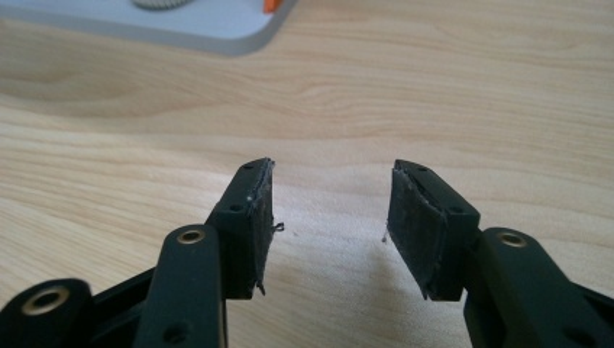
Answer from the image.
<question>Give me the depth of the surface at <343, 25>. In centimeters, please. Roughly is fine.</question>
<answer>Approximately 20 cm.</answer>
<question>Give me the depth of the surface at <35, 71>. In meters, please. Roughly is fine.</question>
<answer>That's 0.20 m.</answer>
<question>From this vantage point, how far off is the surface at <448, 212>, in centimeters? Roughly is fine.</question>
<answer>About 7 cm.</answer>
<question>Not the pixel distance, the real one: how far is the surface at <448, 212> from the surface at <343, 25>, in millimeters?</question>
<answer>The distance is about 168 mm.</answer>
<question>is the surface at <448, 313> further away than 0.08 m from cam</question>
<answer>yes</answer>
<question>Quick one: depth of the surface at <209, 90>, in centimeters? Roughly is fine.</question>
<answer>About 18 cm.</answer>
